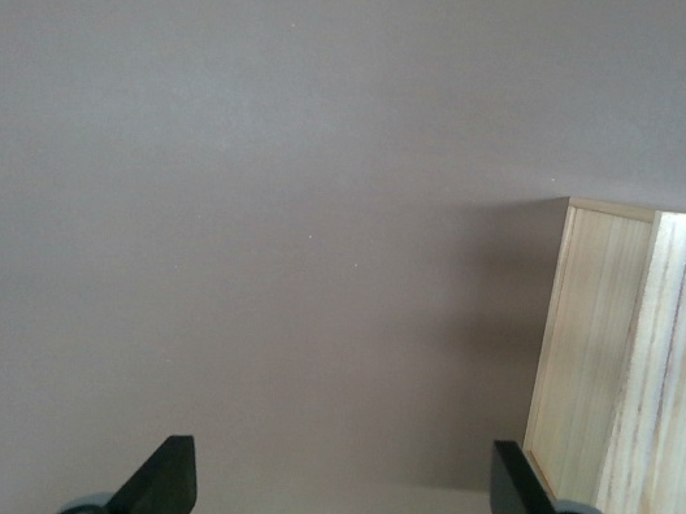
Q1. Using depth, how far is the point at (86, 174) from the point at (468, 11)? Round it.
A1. 50 cm

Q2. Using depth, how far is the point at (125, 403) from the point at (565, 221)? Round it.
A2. 62 cm

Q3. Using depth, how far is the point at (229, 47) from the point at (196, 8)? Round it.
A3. 6 cm

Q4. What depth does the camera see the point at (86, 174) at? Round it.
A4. 64 cm

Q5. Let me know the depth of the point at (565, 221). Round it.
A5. 60 cm

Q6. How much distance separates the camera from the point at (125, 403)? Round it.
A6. 69 cm

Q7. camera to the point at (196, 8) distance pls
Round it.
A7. 60 cm

